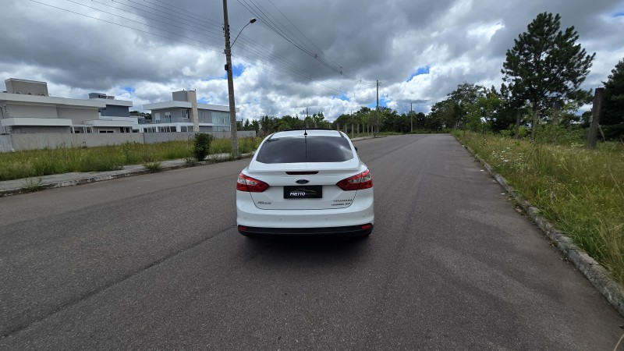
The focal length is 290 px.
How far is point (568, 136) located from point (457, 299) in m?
8.27

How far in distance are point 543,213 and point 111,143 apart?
41937 millimetres

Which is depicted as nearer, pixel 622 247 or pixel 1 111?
pixel 622 247

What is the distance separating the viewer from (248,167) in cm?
385

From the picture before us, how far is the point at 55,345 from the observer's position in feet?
7.28

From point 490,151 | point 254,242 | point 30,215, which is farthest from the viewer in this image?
point 490,151

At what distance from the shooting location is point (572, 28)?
91.8ft

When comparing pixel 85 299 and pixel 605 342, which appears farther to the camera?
pixel 85 299

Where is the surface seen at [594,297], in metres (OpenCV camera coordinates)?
(2.80, 1.21, 2.84)

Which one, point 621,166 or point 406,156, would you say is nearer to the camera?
point 621,166

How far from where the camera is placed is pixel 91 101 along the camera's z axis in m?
44.1

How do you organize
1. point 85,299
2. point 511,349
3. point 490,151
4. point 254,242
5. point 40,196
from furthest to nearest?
1. point 490,151
2. point 40,196
3. point 254,242
4. point 85,299
5. point 511,349

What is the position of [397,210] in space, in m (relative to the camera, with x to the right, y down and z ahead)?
(1.69, 0.70, 5.67)

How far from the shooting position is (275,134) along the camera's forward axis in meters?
4.78

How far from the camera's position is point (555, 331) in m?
2.38

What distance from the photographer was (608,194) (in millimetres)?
4863

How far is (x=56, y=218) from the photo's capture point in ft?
17.6

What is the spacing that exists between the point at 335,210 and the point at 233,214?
8.90ft

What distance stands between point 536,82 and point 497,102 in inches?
361

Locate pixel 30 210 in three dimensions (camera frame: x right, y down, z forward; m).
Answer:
(-5.91, 0.73, 6.03)

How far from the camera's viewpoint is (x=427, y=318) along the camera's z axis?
2.52m

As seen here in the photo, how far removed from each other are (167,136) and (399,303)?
1770 inches

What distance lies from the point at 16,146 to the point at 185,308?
115 ft
